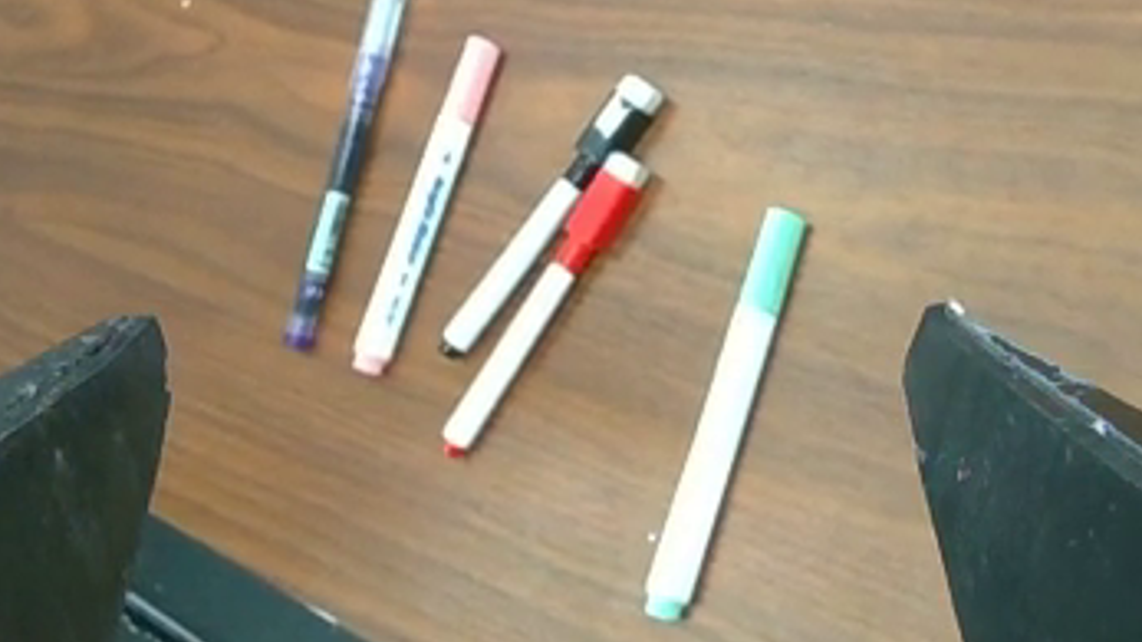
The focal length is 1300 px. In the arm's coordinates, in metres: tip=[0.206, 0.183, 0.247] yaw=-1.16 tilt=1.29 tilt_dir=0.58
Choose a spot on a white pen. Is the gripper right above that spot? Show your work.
White pen: pixel (725, 416)
Where the gripper would land: (1002, 527)
Error right in the image ≈ -0.072 m
Error up in the image ≈ 0.035 m
Image right, in the arm's axes = (cos(yaw), sin(yaw)) = (cos(-1.16), sin(-1.16)) = (0.399, -0.917)
Image up, in the arm's axes = (-sin(yaw), cos(yaw)) = (0.917, 0.399)
Move = error right * image right + error up * image up = -0.072 * (0.399, -0.917) + 0.035 * (0.917, 0.399) = (0.003, 0.080) m
Target = tip + move = (0.206, 0.183) + (0.003, 0.080) = (0.209, 0.263) m
Distance to move = sqrt(0.003^2 + 0.080^2) = 0.080 m
Lined up (within 0.02 m)? 0.080 >= 0.02, so no
